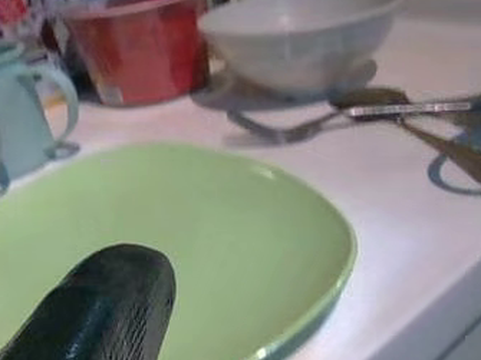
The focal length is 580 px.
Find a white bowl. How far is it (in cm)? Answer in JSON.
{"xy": [299, 59], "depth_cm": 40.3}
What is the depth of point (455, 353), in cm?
29.3
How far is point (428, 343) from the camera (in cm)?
24.5
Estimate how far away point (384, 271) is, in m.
0.255
